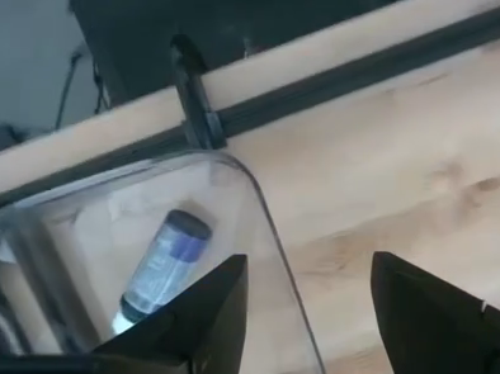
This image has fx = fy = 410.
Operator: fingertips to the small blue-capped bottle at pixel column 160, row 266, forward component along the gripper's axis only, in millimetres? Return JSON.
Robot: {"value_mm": 151}
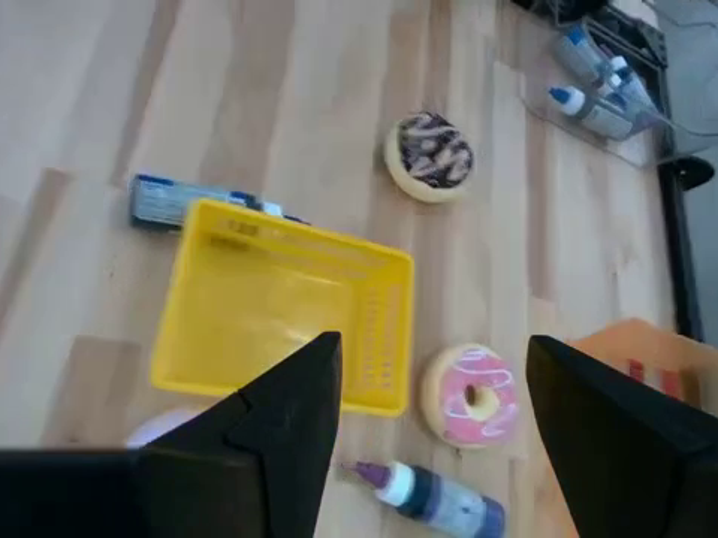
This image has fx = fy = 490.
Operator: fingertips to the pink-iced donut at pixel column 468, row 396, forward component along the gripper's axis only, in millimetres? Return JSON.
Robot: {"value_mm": 233}
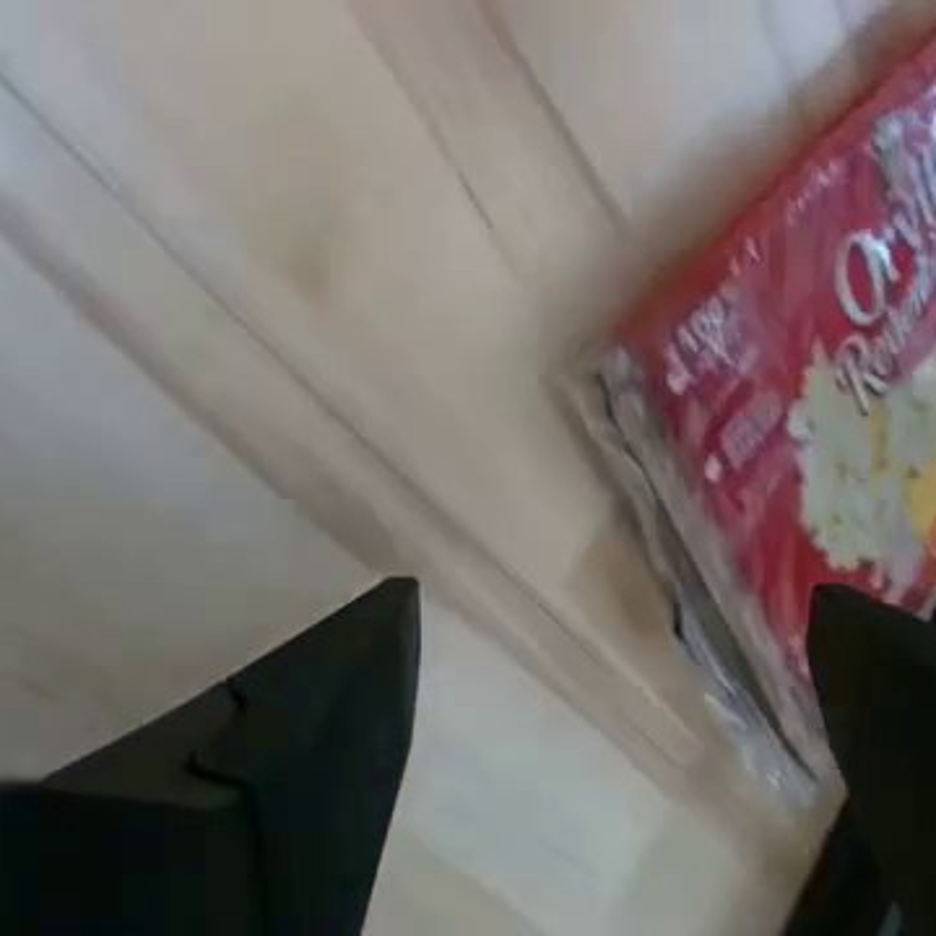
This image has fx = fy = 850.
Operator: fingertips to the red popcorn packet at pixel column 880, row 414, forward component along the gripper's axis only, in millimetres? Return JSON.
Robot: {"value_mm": 75}
